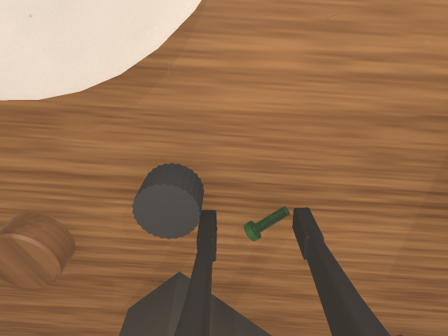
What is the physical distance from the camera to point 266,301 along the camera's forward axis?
20.1cm

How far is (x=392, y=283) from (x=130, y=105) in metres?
0.20

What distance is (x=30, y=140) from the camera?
144mm

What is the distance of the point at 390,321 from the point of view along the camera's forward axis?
0.683 ft

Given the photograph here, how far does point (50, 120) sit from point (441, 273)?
250mm

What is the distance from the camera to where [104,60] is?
0.341 ft

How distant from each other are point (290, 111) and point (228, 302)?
0.14m

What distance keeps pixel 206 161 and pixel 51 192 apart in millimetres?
92

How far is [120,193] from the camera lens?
159 millimetres

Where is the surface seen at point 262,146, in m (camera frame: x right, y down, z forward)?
(0.020, -0.011, 0.144)

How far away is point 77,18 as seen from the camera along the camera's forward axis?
0.11m

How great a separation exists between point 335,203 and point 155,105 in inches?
4.41

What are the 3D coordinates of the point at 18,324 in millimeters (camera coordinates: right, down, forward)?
(-162, 123, 221)

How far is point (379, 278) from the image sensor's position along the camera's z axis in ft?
0.61

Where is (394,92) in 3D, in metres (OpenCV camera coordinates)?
(0.079, -0.035, 0.129)

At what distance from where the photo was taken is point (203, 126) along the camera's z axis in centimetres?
13.9

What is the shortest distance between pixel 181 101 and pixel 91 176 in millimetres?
68

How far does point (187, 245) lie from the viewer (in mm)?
177
